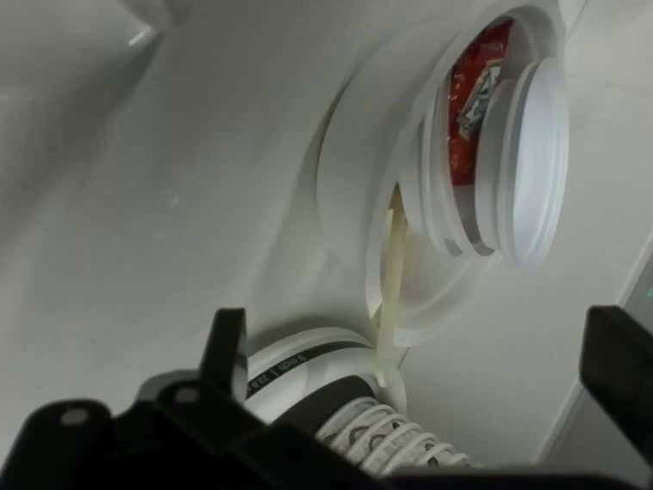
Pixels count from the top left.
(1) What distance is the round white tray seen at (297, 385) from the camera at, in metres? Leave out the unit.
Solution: 0.252
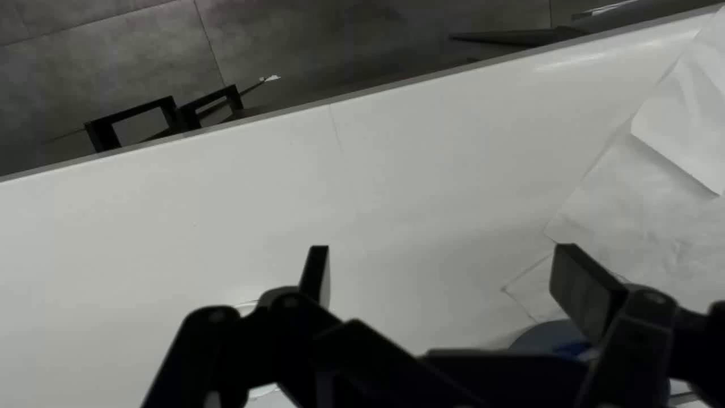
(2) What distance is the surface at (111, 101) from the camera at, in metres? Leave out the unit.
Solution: 1.189
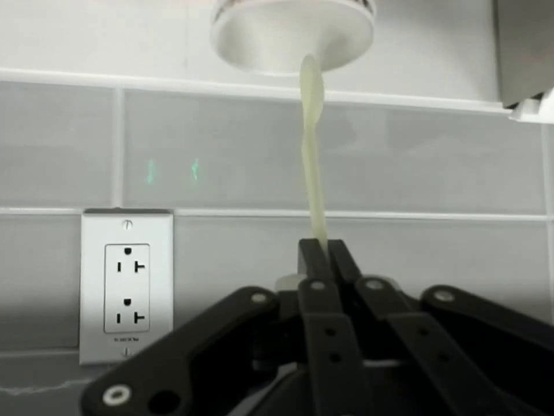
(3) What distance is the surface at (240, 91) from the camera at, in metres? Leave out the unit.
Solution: 0.365
